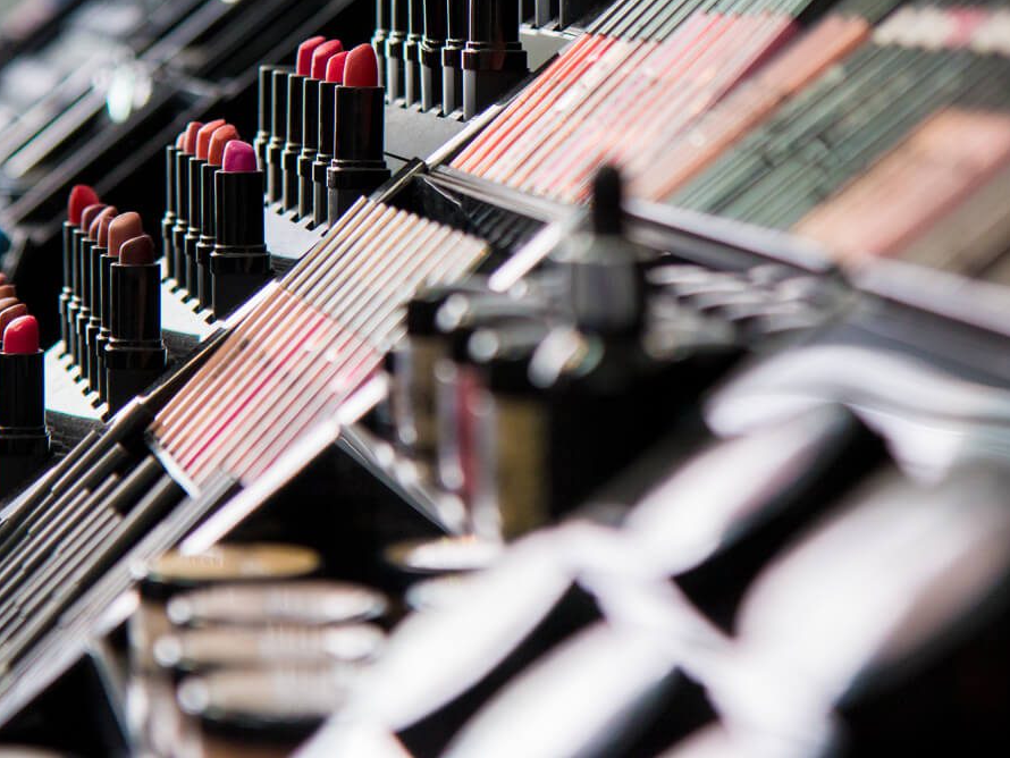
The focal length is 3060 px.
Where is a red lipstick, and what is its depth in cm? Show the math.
Location: (16, 410)
Opposite edges: (8, 496), (23, 316)
Apparent size = sqrt((23 - 8)^2 + (496 - 316)^2) = 181 px
Physical size ≈ 7.2 cm
Depth = focal length * physical size / apparent size = 3060 * 7.2 / 181 = 121.7 cm
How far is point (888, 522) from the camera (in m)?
0.761
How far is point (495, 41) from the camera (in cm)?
116.3
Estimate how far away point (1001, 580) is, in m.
0.727
